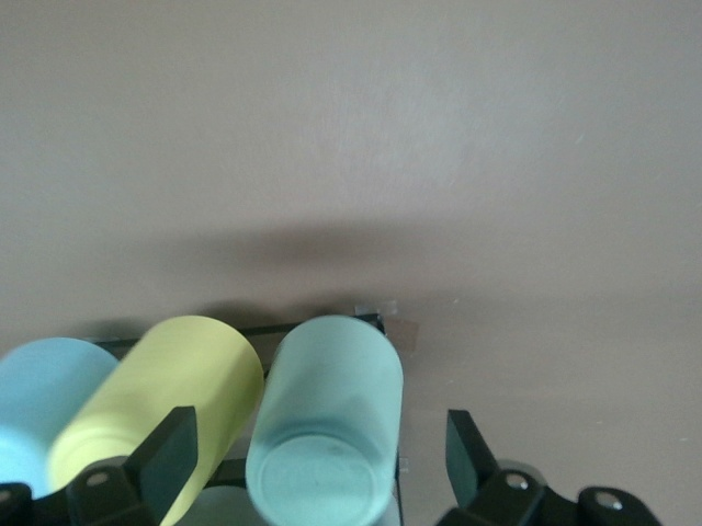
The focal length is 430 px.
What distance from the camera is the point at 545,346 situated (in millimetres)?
316

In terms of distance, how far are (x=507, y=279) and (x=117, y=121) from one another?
29.6cm

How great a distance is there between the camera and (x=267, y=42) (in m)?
0.28

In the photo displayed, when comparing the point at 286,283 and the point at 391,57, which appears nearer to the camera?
the point at 391,57

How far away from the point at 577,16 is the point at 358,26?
5.64 inches

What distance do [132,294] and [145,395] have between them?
0.532 feet

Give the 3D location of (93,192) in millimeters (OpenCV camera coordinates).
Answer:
(-185, -52, 299)

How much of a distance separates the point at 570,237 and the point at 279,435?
24.4cm

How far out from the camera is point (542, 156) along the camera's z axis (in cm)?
29.1

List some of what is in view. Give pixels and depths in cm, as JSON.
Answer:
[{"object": "mint cup", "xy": [325, 429], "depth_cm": 16.4}]

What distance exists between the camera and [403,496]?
0.34m

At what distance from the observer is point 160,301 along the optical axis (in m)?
0.31

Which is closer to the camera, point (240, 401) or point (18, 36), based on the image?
point (240, 401)

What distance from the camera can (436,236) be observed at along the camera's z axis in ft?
0.99

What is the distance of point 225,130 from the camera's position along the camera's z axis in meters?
0.29

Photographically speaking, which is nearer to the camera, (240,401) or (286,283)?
(240,401)

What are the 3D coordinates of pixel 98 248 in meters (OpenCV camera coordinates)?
(-0.186, -0.012, 0.306)

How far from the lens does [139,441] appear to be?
0.531ft
